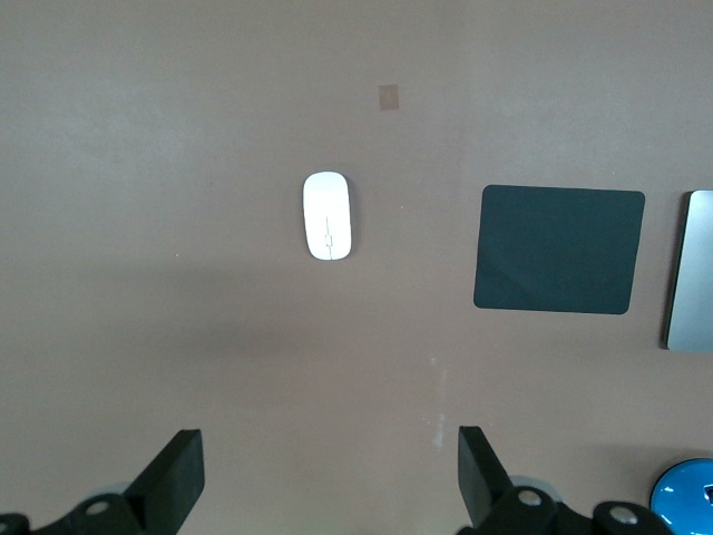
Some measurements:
> How wide is the white mouse, for grasping purposes (cm)?
around 5.9cm
> How far is the white mouse from where the picture was taken (cm)?
around 55.8cm
